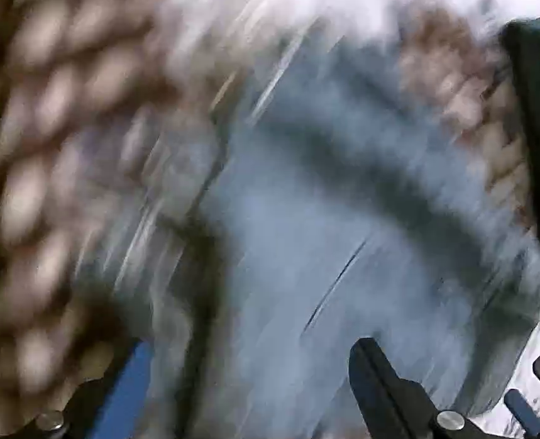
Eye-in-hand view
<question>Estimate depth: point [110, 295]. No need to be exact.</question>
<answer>Around 22 cm.</answer>
